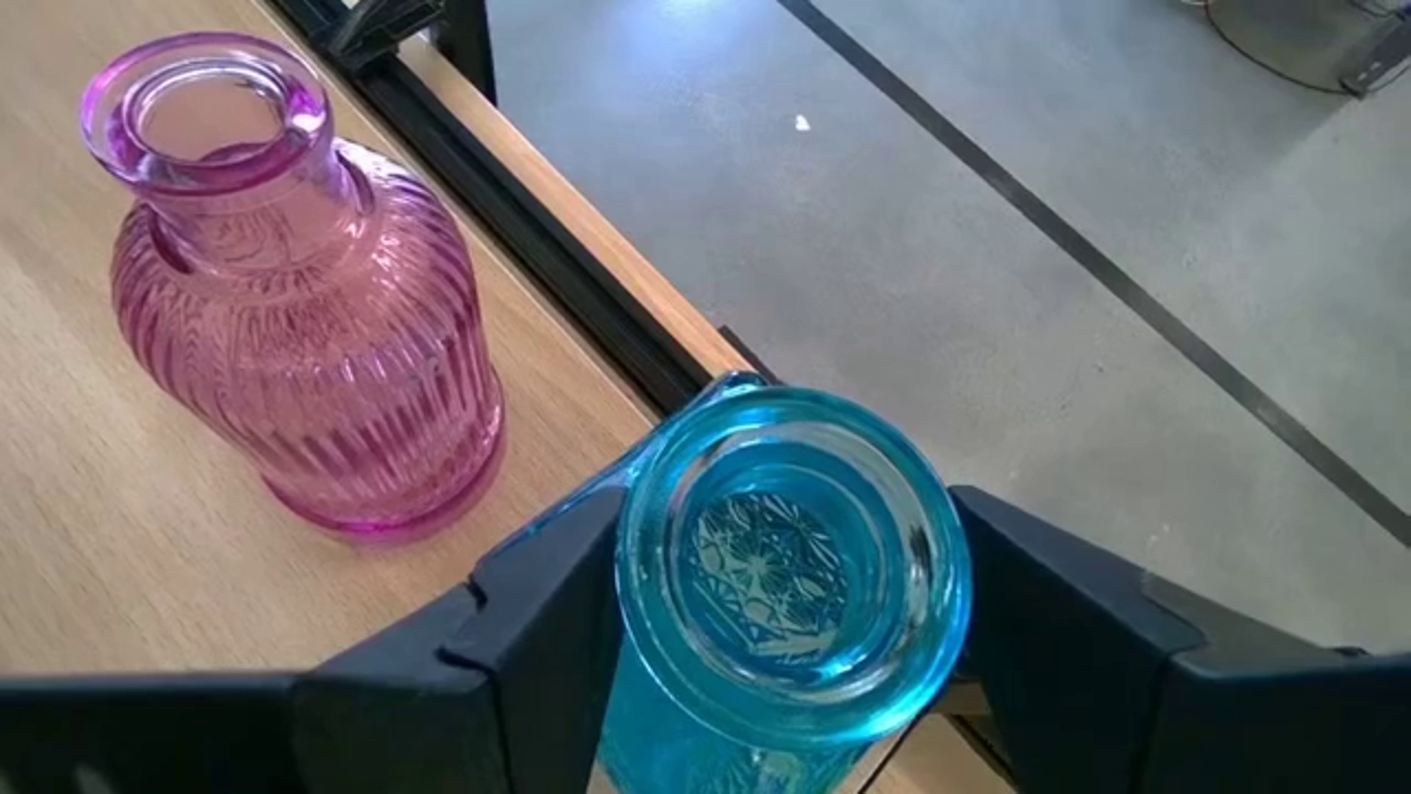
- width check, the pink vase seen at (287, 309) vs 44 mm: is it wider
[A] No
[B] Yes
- [B] Yes
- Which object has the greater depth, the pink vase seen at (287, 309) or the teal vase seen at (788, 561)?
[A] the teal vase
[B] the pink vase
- [B] the pink vase
